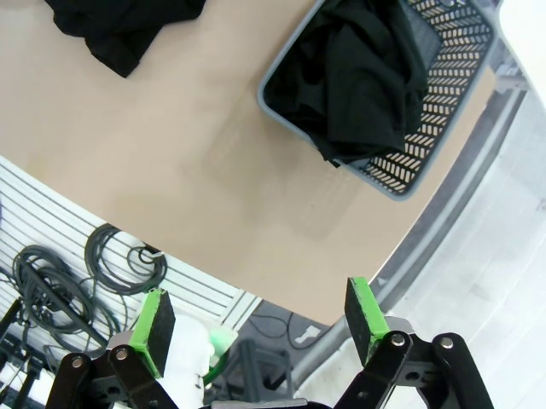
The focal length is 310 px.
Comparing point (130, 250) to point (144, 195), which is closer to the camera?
point (144, 195)

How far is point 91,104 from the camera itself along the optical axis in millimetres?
370

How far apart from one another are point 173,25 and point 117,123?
15.8 cm

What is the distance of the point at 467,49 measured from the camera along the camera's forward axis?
0.350 meters

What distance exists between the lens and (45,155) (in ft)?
1.242

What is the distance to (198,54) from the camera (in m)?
0.376

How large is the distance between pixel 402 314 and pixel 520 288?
68.3 cm

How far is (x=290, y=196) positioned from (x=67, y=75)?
15.12 inches

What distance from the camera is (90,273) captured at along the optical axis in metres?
0.599

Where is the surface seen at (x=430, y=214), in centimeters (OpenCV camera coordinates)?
(87.7, 2.1, 159.1)

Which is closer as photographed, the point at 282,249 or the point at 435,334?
the point at 282,249

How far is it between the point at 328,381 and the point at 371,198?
1.506 metres

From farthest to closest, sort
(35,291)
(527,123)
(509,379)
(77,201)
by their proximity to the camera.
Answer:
(527,123) → (509,379) → (35,291) → (77,201)

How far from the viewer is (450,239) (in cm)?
150.4

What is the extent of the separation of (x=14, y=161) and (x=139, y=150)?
231 mm

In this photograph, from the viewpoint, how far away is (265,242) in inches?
19.07

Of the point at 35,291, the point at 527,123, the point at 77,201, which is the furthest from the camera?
the point at 527,123

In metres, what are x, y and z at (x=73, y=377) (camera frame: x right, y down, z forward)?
(-0.061, 0.051, 0.071)

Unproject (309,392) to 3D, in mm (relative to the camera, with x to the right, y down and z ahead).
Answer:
(217, 1107, 1660)

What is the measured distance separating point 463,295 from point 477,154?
2.713 feet

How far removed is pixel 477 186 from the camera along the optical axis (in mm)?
1488

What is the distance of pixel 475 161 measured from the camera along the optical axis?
1533mm
